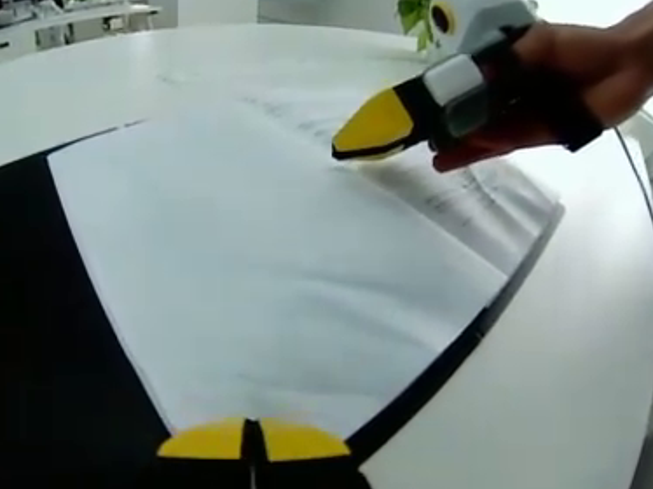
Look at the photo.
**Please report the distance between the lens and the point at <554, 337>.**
18.2 cm

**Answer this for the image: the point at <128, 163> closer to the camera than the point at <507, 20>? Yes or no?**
no

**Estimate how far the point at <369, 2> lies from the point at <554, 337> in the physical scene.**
304.4 cm

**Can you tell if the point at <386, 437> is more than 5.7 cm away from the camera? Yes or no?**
yes

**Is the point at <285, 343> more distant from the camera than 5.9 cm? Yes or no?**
yes

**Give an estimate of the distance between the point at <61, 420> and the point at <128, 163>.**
19.3 cm

